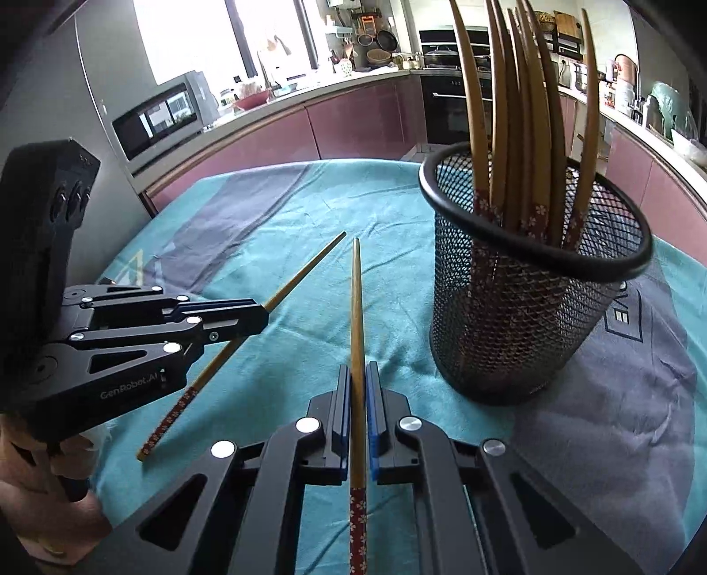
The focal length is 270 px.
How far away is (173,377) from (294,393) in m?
0.070

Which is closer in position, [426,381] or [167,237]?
[426,381]

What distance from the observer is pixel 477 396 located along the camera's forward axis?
11.9 centimetres

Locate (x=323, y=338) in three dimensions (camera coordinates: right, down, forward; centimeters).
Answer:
(-2.0, 2.0, 16.5)

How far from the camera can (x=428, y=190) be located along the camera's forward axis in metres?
0.074

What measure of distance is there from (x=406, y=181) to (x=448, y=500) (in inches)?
10.99

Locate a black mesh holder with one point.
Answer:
[526,319]

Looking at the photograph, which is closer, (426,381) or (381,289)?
(426,381)

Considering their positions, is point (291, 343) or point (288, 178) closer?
point (291, 343)

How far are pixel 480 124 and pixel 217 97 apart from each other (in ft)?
5.191

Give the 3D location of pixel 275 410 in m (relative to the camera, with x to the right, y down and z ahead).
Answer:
(-0.045, 0.058, 0.139)

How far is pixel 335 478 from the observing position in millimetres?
67

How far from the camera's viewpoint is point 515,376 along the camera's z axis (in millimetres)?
98

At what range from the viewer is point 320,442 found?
0.249ft

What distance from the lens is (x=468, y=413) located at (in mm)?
118

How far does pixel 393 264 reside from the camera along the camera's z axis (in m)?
0.195

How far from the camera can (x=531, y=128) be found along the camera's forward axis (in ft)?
0.262

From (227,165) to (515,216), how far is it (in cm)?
85.0
